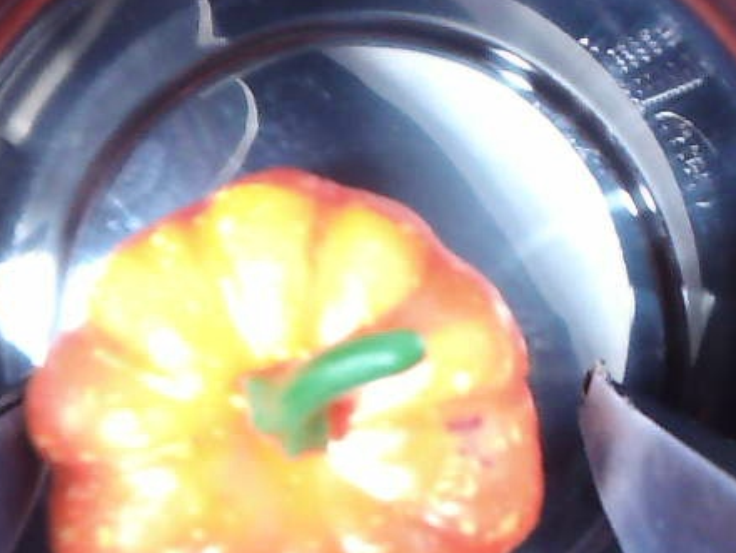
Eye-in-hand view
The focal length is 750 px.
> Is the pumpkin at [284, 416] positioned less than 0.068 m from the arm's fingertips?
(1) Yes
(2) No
1
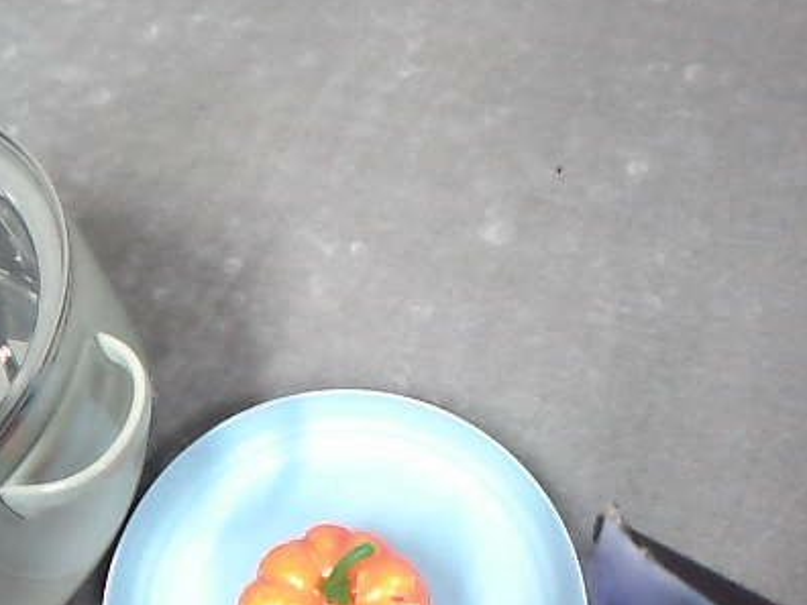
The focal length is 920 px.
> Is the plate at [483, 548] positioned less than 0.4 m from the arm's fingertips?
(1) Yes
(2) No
1
